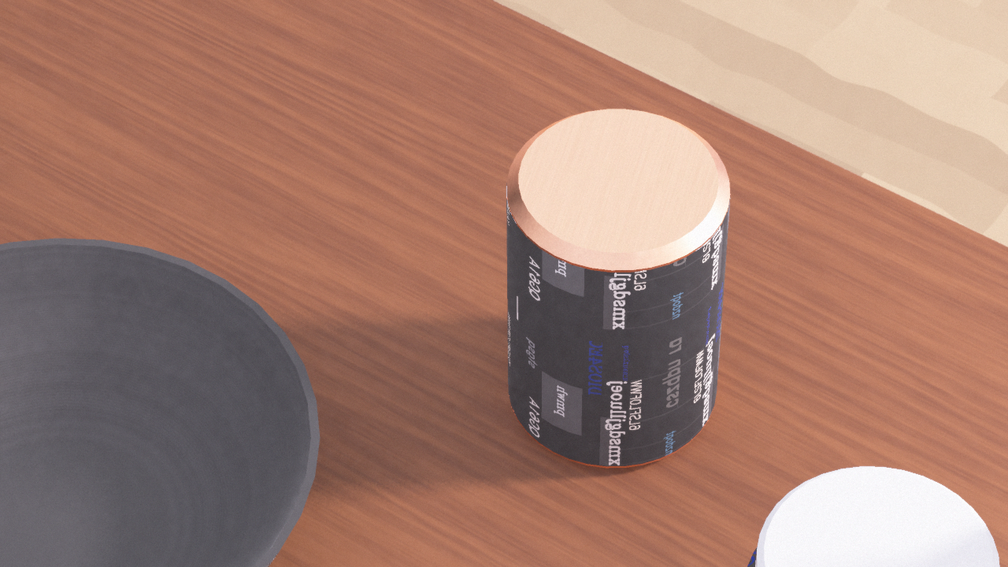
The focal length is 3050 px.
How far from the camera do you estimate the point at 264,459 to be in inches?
40.85

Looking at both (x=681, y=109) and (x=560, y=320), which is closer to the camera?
(x=560, y=320)

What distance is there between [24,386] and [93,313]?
36 mm

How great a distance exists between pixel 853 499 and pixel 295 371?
223mm

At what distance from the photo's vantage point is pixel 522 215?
0.997 metres

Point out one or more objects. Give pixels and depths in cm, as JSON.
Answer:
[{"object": "can", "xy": [615, 286], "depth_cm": 98.8}]

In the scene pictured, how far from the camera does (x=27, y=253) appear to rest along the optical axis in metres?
1.070

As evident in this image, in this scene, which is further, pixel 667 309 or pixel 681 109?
pixel 681 109

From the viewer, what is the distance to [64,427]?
3.516 feet

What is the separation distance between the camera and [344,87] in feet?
3.910

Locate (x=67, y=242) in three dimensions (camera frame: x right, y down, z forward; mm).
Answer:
(-153, -14, 1070)

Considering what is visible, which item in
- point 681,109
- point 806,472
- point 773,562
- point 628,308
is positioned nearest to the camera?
point 773,562

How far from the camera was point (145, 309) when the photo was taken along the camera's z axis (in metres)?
1.073

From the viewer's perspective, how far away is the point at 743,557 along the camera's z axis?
1.037 metres

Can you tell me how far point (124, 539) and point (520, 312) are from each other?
0.156 m

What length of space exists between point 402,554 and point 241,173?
19.3cm

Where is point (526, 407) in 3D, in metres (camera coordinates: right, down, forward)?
(0.008, 0.043, 1.059)

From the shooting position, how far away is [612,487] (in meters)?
1.058
